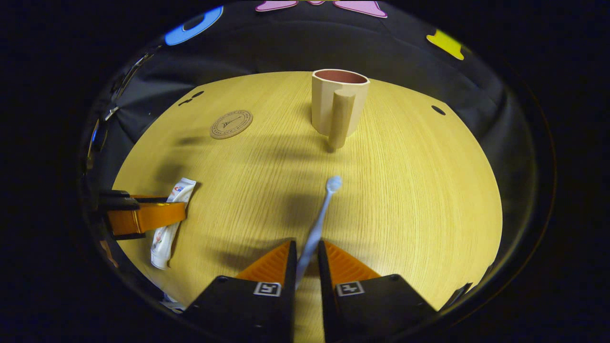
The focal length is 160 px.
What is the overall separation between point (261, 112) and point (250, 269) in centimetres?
29.7

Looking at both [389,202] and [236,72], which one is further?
[236,72]

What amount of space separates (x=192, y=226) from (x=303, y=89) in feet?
1.310

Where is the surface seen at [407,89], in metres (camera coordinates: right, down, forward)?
(0.368, -0.353, 0.373)

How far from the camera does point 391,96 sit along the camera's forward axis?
1.057ft

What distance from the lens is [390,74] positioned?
0.351 metres

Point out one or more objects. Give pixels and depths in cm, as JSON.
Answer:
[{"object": "cup", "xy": [336, 106], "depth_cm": 13.9}]

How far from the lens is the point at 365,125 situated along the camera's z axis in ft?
0.798

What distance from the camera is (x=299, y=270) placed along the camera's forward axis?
0.118 meters

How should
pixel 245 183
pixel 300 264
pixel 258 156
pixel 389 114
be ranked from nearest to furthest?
pixel 300 264, pixel 245 183, pixel 258 156, pixel 389 114

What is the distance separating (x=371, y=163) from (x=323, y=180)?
7.5 centimetres

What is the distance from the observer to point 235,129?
0.817ft

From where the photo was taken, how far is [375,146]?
0.216 metres

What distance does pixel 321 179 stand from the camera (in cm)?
18.7

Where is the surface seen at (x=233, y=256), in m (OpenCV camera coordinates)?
(-0.080, 0.102, 0.135)

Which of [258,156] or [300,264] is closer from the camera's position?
[300,264]

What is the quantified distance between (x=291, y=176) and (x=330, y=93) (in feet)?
0.423

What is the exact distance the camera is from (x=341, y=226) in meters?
0.154
